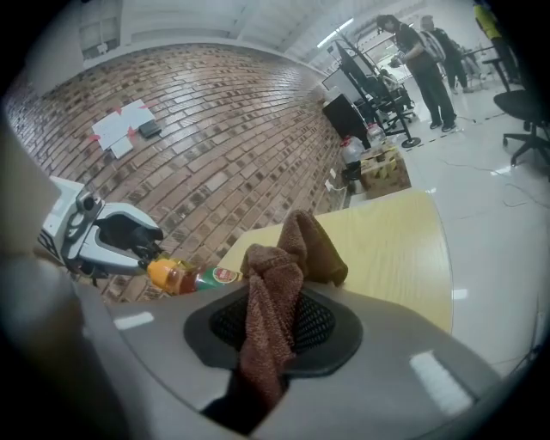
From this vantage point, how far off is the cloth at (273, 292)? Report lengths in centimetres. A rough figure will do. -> 8
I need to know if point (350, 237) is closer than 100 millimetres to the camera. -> no
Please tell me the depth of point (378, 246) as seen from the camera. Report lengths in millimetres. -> 124
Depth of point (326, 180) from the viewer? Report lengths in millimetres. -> 1182
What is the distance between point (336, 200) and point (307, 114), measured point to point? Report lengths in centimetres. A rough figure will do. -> 109
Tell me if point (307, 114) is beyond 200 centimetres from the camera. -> no
